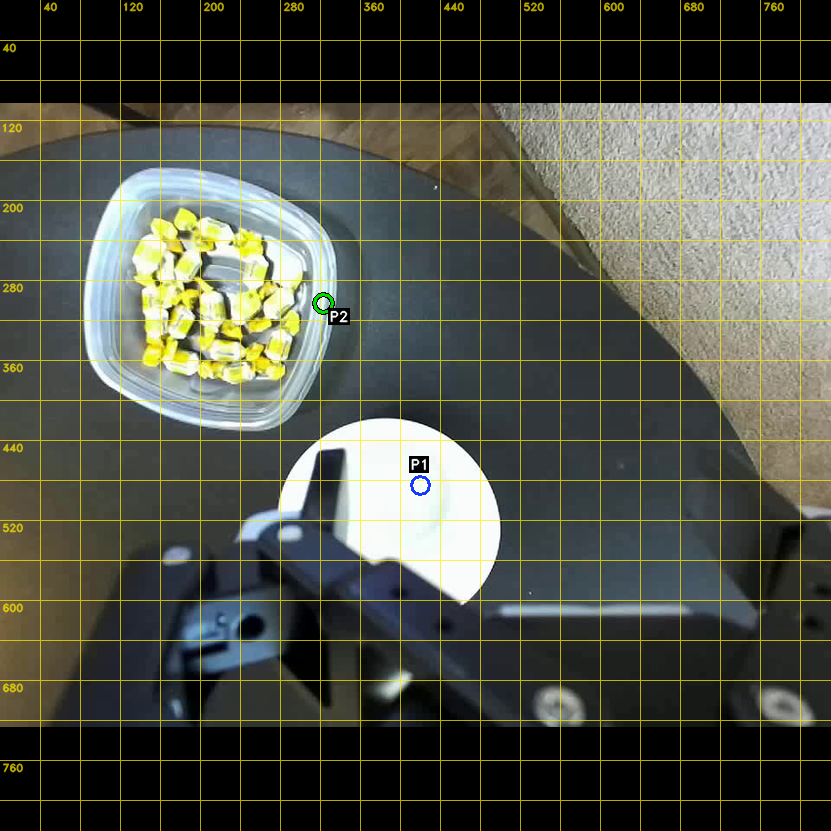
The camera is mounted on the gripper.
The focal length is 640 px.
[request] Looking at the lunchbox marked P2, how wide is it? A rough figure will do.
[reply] 19 centimeters
